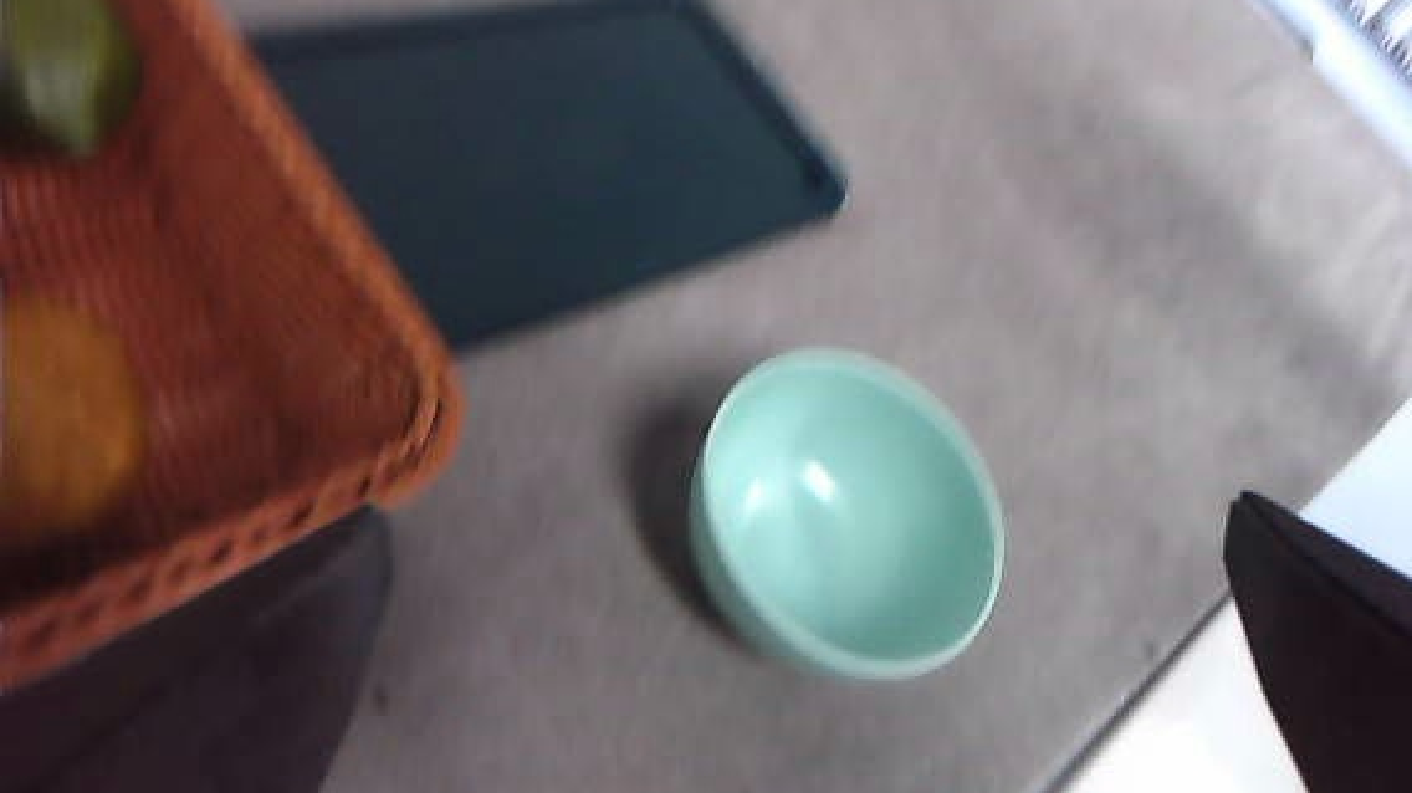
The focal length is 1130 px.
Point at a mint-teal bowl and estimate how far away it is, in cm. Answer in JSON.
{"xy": [848, 533], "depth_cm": 44.3}
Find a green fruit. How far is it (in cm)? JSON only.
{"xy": [68, 60], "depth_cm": 34.8}
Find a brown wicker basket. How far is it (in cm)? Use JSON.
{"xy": [302, 394], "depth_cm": 36.1}
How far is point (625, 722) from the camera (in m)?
0.37
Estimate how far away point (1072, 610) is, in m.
0.49
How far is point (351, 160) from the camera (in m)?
0.44
